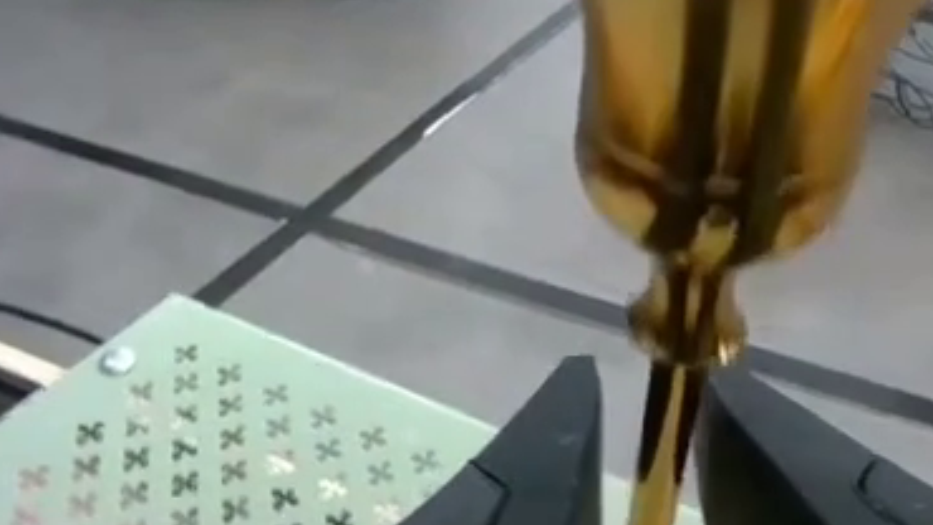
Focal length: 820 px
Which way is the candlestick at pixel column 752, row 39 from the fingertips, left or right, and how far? 0.2 cm to the right
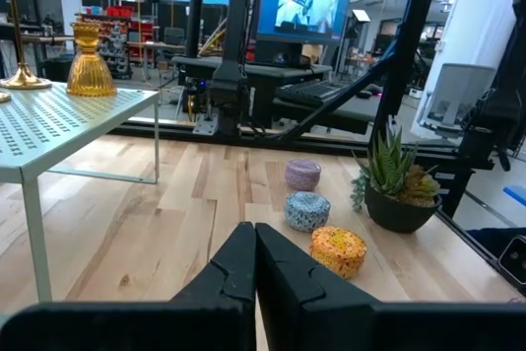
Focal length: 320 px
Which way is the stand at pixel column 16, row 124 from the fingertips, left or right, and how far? 20.7 cm to the left
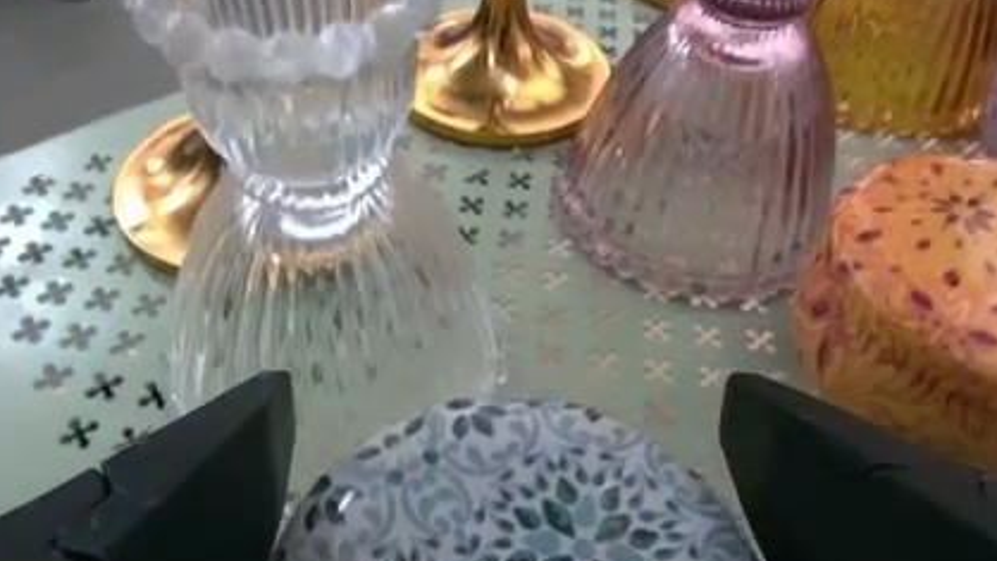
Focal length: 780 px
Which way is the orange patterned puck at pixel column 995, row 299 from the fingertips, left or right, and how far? 8.0 cm to the right
